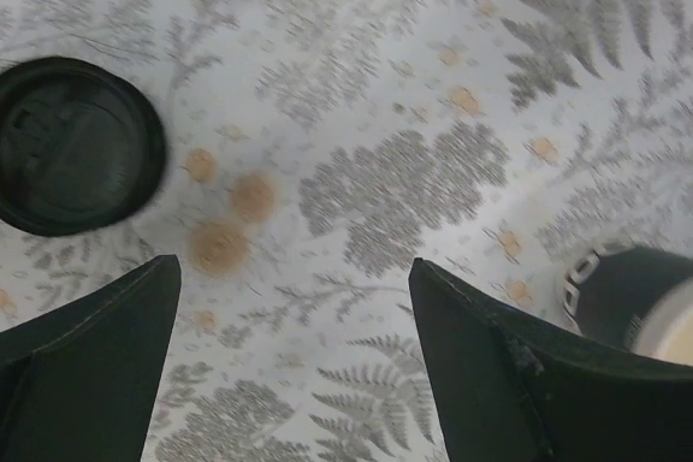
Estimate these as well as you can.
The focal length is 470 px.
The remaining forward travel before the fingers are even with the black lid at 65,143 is 0.11 m.
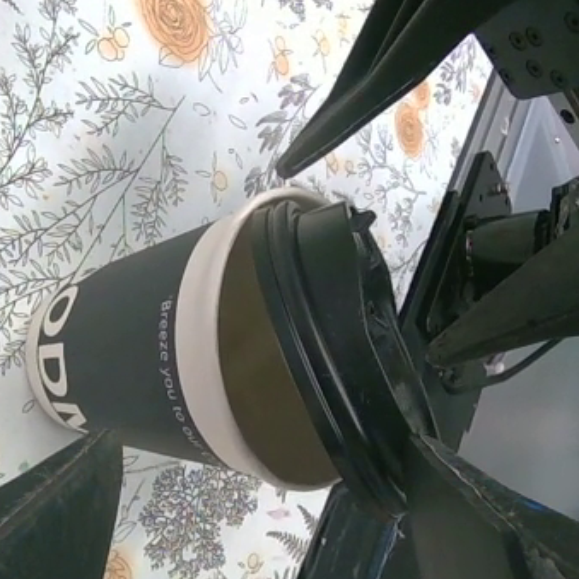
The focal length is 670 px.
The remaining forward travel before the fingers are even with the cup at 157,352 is 0.03 m.
